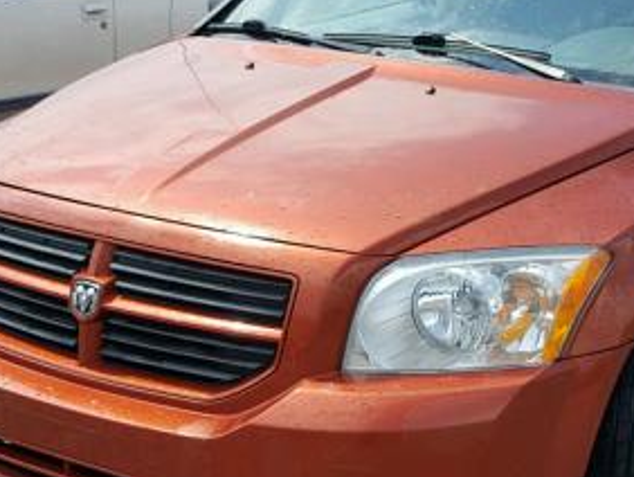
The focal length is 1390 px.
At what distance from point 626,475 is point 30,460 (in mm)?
1276

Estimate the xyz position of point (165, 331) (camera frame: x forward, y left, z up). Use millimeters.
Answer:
(2828, 303, -188)

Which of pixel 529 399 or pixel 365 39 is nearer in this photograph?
pixel 529 399

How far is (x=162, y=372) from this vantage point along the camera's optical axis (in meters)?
2.85

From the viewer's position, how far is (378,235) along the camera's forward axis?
2.74 meters

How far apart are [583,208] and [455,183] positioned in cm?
28

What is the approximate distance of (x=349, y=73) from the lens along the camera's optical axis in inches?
142

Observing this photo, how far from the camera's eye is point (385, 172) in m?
2.96

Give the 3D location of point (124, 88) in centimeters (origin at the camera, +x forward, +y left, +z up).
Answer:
(371, 50, 39)

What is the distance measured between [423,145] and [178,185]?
55 centimetres

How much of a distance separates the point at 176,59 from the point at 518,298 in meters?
1.57

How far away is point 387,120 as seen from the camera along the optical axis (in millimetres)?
3252

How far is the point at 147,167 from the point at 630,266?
1064 millimetres

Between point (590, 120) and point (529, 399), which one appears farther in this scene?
point (590, 120)

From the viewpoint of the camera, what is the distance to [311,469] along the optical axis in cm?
265

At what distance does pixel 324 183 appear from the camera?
115 inches

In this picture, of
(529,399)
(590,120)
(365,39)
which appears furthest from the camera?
(365,39)

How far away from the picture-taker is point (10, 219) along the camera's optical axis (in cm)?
311

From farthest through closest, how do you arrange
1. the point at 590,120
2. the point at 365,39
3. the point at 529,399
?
the point at 365,39
the point at 590,120
the point at 529,399

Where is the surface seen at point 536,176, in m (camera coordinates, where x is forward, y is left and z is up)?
(2.95, -0.47, 0.13)

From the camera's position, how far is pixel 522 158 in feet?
9.86

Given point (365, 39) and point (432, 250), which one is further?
point (365, 39)

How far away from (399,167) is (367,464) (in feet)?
2.23
